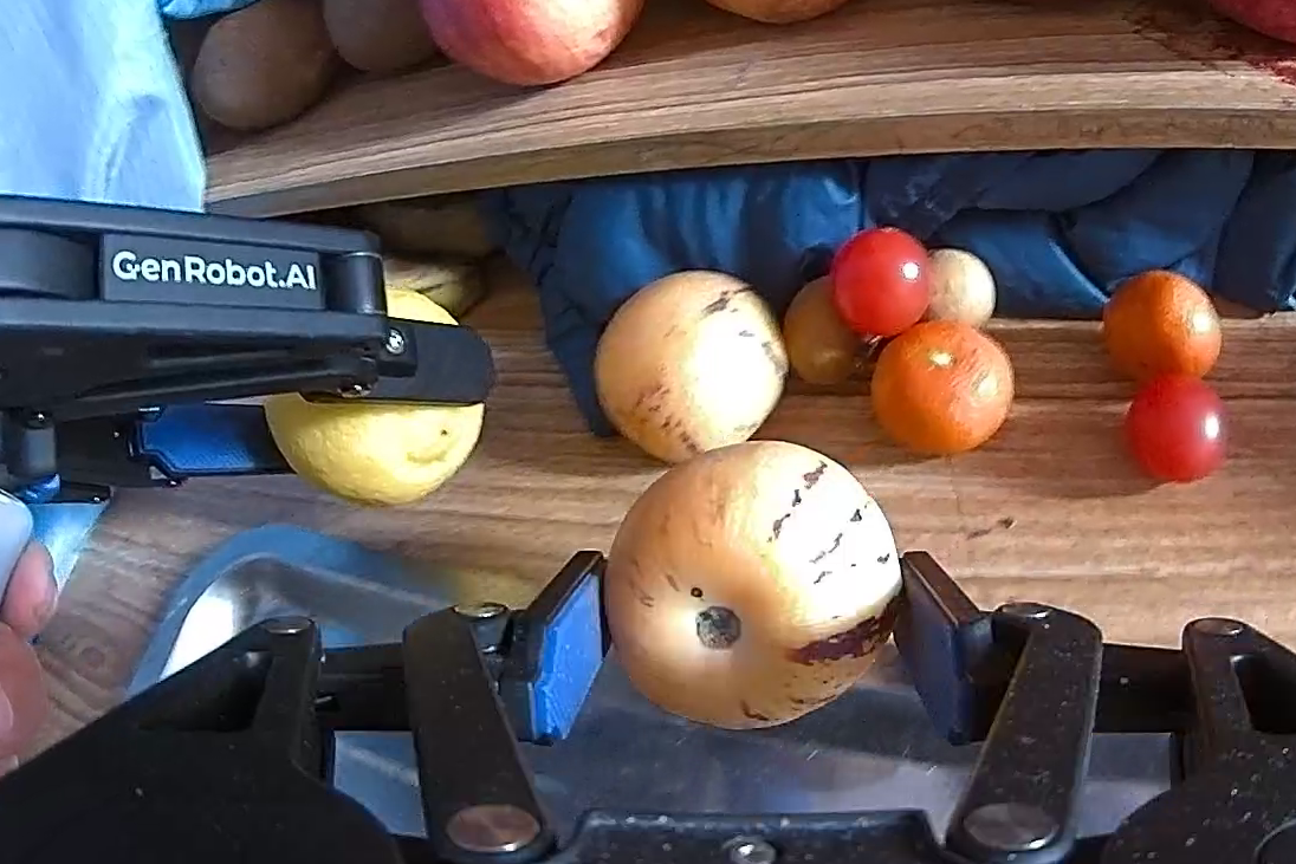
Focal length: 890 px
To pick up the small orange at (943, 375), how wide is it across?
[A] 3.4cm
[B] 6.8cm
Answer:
A
